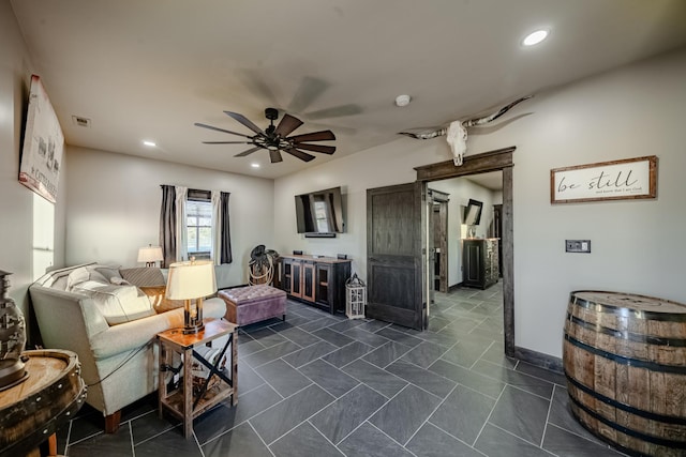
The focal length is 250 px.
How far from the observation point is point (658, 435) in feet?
4.92

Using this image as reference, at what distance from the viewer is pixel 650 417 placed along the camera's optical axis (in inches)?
59.0

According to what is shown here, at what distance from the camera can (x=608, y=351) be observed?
1627 mm

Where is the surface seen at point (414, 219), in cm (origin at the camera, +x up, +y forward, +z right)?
(12, 360, 101)

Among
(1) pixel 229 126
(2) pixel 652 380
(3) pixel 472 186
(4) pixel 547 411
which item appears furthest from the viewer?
(3) pixel 472 186

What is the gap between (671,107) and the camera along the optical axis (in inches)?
79.1

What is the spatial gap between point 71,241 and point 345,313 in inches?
179

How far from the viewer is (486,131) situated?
2.96m

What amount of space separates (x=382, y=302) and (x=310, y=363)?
1.62 metres

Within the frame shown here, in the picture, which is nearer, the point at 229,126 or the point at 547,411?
the point at 547,411

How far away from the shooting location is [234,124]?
328 cm

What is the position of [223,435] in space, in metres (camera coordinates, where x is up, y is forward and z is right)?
(-1.42, 1.74, -0.82)

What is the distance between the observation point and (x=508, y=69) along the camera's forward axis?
2.19m

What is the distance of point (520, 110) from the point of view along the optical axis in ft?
8.87

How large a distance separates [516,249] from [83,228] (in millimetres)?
6291

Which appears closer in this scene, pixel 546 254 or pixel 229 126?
pixel 546 254

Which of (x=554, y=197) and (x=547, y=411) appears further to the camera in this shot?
(x=554, y=197)

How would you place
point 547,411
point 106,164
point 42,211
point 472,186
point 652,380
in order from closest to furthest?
point 652,380 → point 547,411 → point 42,211 → point 106,164 → point 472,186

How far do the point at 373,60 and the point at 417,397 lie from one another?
2834mm

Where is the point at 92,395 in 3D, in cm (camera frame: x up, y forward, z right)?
(-116, 177, -174)

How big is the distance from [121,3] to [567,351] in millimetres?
3838

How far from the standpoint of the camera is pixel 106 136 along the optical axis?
147 inches

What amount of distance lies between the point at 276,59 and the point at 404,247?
2.74 meters
